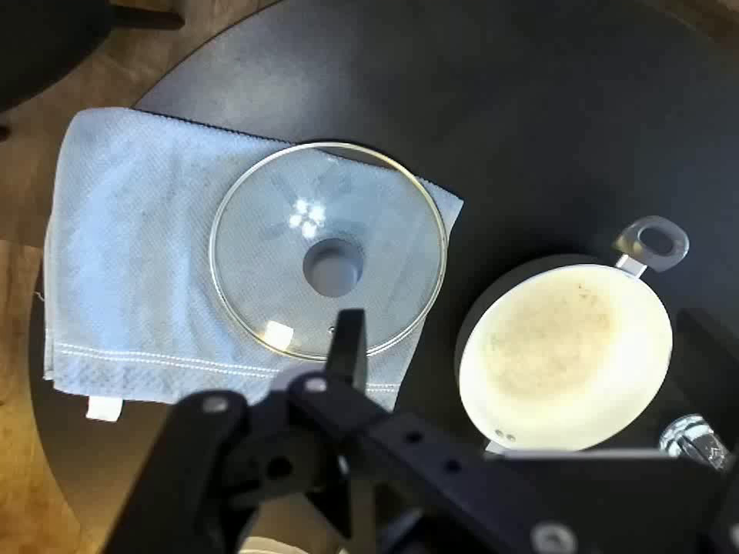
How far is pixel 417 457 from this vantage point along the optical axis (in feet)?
0.284

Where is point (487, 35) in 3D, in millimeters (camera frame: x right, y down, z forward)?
(122, -251, 578)

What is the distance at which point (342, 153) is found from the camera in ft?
2.010

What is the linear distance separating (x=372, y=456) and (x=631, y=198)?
0.654 m

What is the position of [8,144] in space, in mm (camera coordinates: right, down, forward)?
(-908, -336, 1510)

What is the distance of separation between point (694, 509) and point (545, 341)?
665mm

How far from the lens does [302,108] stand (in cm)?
59.3

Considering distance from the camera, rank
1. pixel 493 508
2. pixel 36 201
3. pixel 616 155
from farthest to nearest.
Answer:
pixel 36 201 → pixel 616 155 → pixel 493 508

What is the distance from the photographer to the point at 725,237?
0.678 meters

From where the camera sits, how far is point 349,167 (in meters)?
0.614

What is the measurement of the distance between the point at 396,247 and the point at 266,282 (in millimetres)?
154

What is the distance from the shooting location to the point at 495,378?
730 millimetres

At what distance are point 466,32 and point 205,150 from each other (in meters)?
0.295

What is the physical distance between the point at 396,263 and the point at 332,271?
8.8cm

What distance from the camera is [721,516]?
2.77 inches

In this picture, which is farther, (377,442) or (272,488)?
(272,488)

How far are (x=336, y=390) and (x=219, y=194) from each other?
536mm

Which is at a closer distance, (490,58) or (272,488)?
(272,488)

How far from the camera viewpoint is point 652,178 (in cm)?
64.4

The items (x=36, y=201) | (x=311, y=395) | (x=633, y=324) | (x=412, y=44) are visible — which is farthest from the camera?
(x=36, y=201)

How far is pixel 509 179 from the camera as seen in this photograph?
2.081 ft

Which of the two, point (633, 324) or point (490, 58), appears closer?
point (490, 58)

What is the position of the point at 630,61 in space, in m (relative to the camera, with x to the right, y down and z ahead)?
(0.284, -0.235, 0.595)
